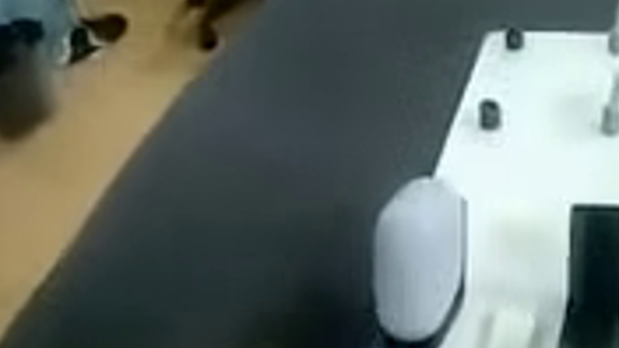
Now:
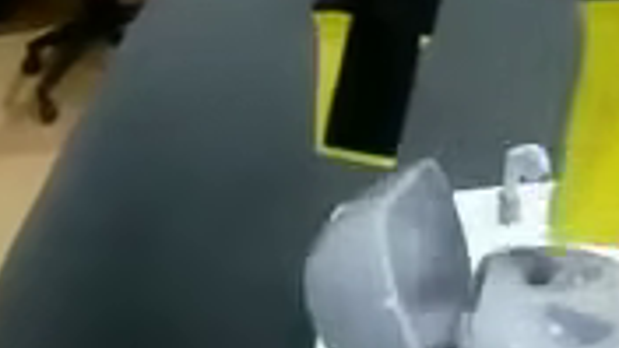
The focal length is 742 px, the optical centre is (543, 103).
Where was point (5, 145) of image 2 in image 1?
[161, 64]
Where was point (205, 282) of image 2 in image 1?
[379, 70]
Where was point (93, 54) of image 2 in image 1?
out of view
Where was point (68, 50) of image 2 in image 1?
out of view
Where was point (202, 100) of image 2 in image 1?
out of view
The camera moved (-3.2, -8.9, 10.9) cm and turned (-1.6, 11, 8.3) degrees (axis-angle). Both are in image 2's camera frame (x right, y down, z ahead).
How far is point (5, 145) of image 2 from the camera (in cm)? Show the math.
In image 1: (161, 64)
Lens distortion: too large to triangulate
Depth by eye ≈ 161.0 cm
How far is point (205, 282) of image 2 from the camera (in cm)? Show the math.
In image 1: (379, 70)
Lens distortion: too large to triangulate
Depth by eye ≈ 29.4 cm
